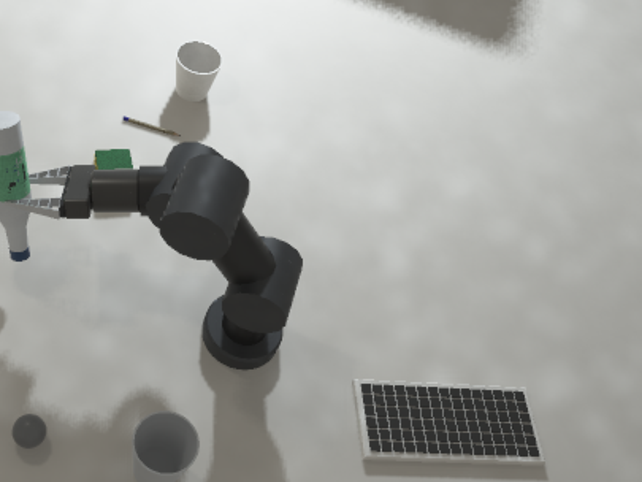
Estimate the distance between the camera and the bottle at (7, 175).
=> 3.8 feet.
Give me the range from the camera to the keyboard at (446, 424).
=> 4.5 feet.
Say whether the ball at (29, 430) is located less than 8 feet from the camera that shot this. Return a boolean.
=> True
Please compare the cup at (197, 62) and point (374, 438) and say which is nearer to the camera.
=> Point (374, 438).
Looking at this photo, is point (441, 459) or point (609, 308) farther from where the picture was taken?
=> Point (609, 308).
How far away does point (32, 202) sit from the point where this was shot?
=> 3.9 feet.
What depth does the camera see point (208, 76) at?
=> 5.1 feet.
